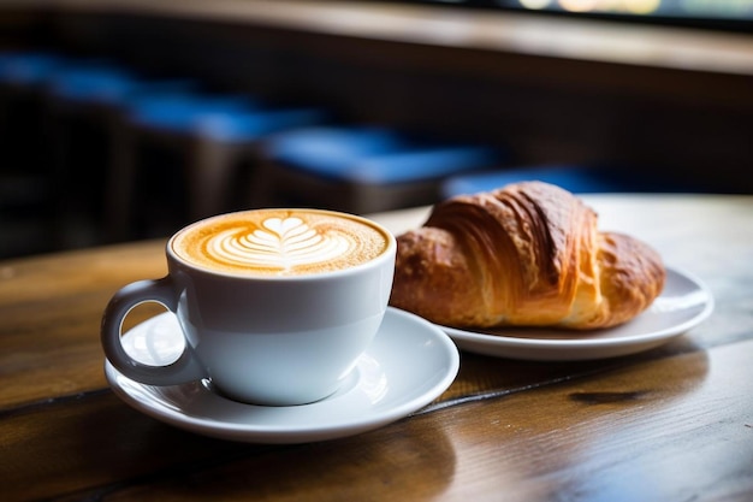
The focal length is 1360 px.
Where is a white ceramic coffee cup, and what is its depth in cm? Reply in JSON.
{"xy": [260, 325], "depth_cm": 55.8}
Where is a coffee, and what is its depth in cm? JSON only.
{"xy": [279, 241], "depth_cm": 59.7}
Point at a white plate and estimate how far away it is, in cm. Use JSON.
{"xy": [341, 414], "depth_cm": 57.4}
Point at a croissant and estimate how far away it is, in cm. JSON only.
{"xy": [522, 264], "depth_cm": 66.0}
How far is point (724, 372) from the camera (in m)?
0.647
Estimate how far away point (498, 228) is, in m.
0.671
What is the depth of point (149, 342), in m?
0.638
